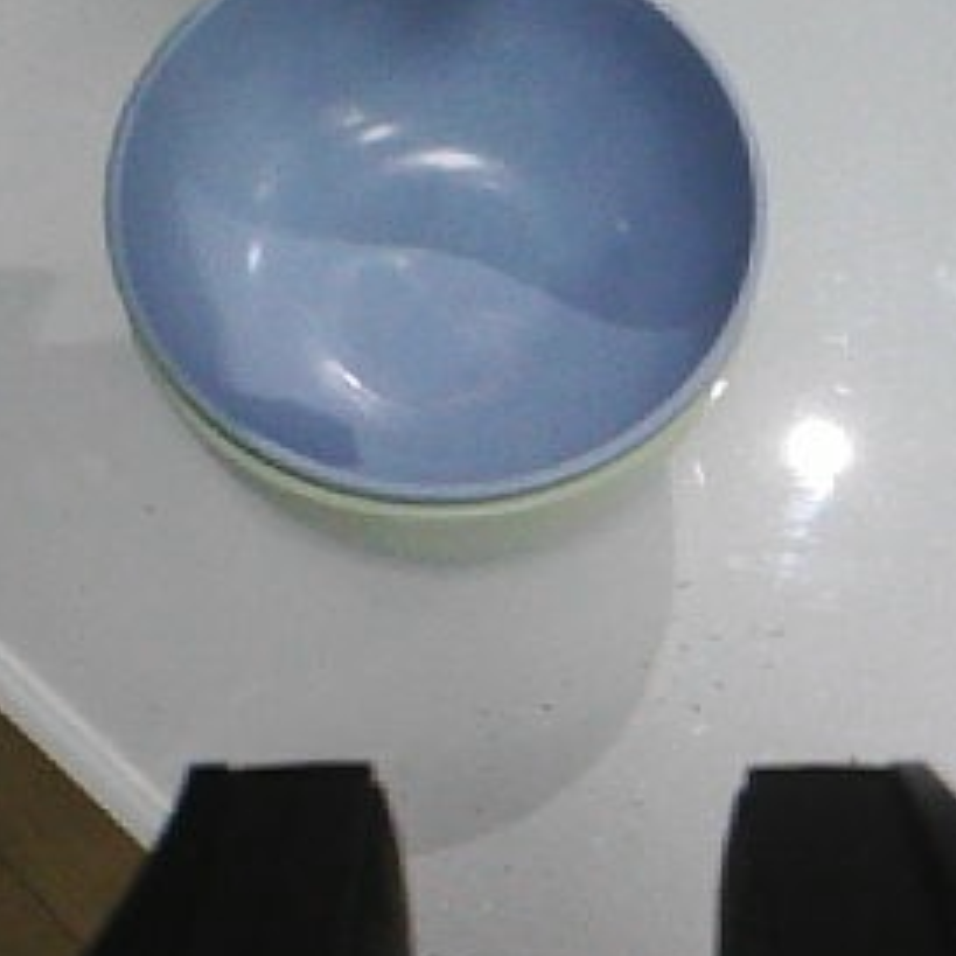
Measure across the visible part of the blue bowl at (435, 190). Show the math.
Real span ≈ 13.3 cm
Edge pixels: (110, 215), (758, 215)
Apparent span = 758 − 110 = 648 px
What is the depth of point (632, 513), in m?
0.397
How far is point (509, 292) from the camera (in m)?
0.407
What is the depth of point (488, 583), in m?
0.387
